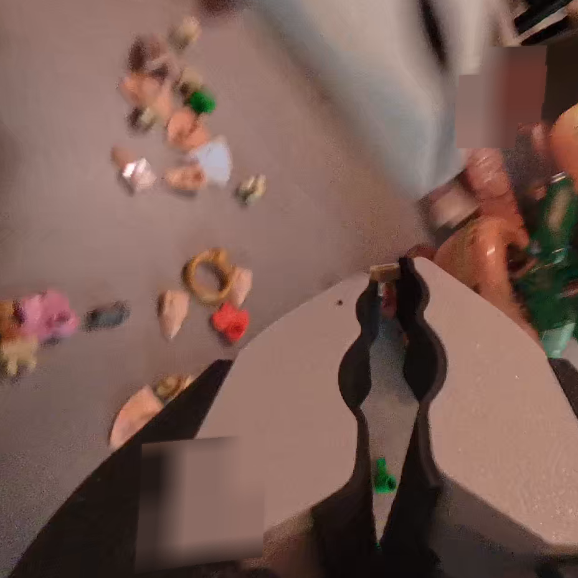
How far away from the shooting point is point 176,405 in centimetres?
8.9

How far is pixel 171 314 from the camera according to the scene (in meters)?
0.183

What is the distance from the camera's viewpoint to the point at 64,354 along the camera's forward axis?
16.1 centimetres

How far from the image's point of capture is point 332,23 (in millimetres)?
86

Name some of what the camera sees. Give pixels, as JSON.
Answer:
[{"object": "tan ring", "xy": [212, 276]}]

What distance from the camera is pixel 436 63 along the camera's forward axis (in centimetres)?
10.1

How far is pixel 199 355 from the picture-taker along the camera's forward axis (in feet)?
0.619

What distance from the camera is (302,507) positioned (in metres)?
0.067

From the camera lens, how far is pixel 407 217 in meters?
0.318
